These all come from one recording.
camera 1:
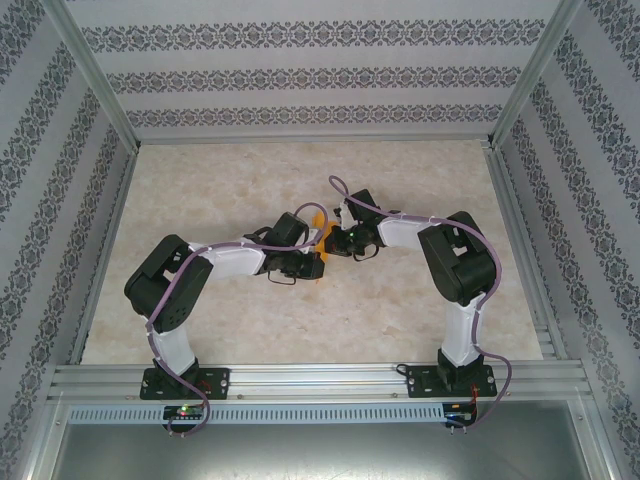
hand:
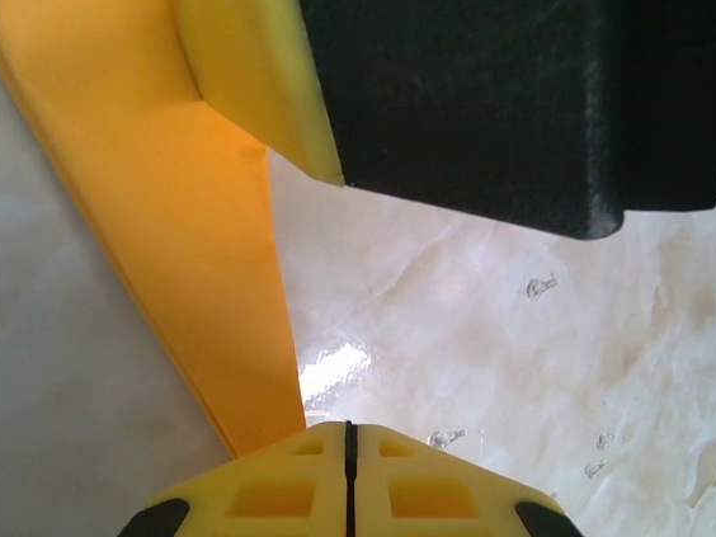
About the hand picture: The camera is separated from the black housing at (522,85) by two inches.
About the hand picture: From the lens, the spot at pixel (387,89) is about two inches away.
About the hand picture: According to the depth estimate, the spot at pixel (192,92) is three inches from the camera.
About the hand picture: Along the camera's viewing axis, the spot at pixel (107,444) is three inches out.
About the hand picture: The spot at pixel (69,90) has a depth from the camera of three inches.
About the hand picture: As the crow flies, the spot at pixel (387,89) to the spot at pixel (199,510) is two inches.
